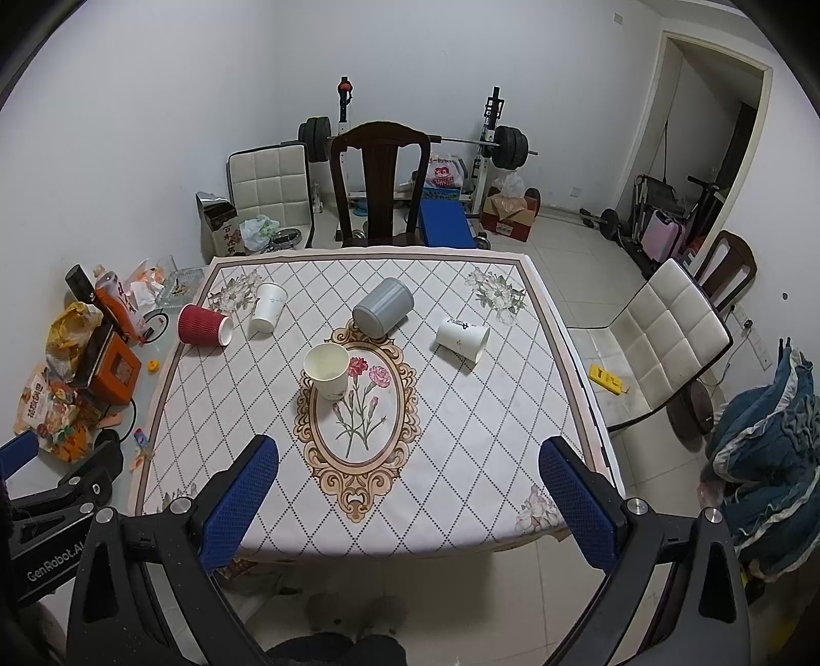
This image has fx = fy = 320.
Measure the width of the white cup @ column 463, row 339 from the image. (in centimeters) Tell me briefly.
Close to 5.9 centimetres.
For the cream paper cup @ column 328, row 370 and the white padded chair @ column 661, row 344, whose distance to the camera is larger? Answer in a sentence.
The white padded chair sits farther back.
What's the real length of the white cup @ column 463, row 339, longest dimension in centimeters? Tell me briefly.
close to 9.4 centimetres
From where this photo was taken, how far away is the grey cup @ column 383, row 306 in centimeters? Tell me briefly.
58.6 centimetres.
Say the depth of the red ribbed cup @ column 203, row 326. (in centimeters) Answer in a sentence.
It's about 54.2 centimetres away.
